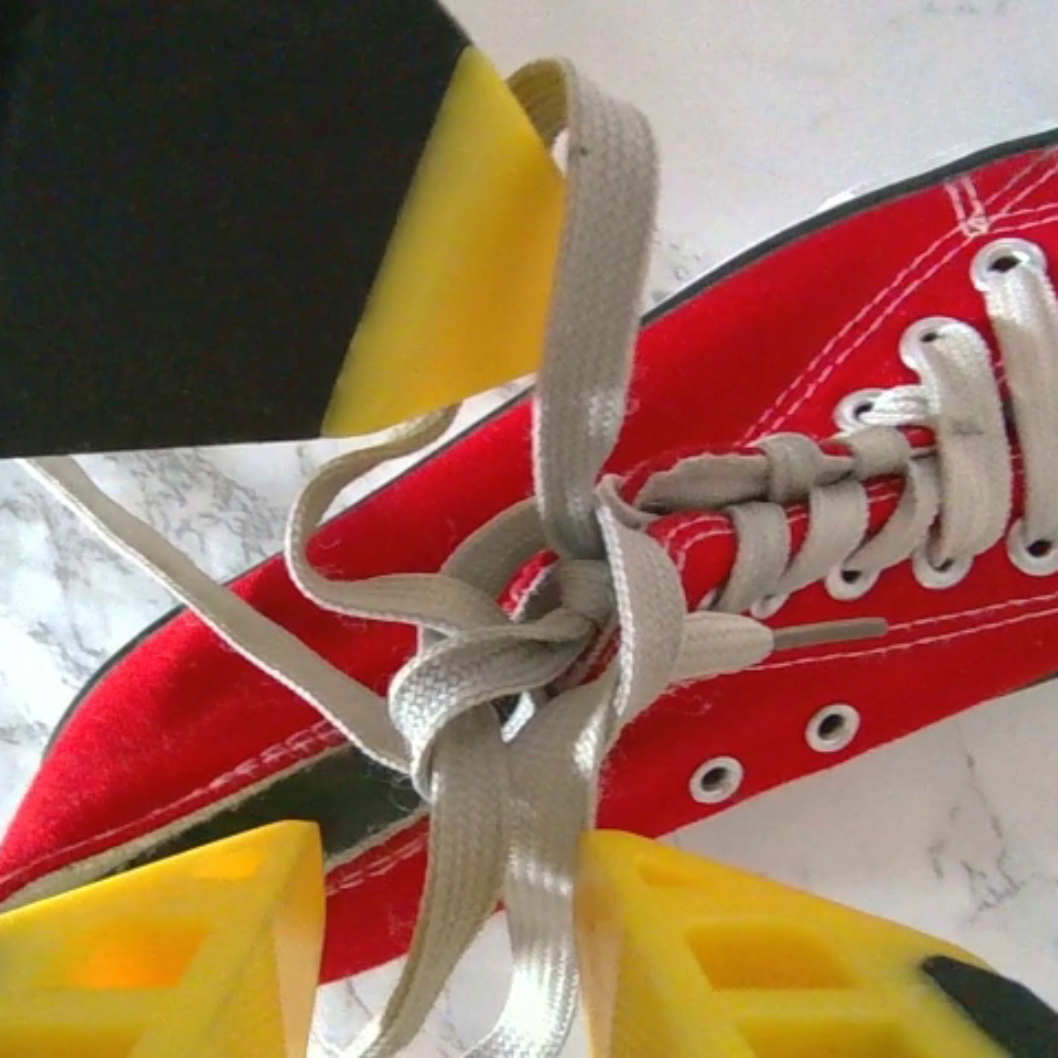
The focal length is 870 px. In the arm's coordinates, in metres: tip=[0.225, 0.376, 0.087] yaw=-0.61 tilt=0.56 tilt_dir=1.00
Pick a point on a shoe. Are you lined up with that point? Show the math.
Shoe: pixel (880, 457)
Spot straight below the gripper: (452, 867)
Offset right in the image ≈ 0.058 m
Offset up in the image ≈ 0.050 m
Image right, in the arm's axes = (cos(yaw), sin(yaw)) = (cos(-0.61), sin(-0.61)) = (0.820, -0.573)
Image up, in the arm's axes = (-sin(yaw), cos(yaw)) = (0.573, 0.820)
Move = offset right · image right + offset up · image up = 0.058 · (0.820, -0.573) + 0.050 · (0.573, 0.820) = (0.076, 0.008) m
Goal = tip + move = (0.225, 0.376) + (0.076, 0.008) = (0.301, 0.384) m
Length of the move = √(0.076² + 0.008²) = 0.076 m
Lined up (within 0.02 m)? 0.076 ≥ 0.02, so no
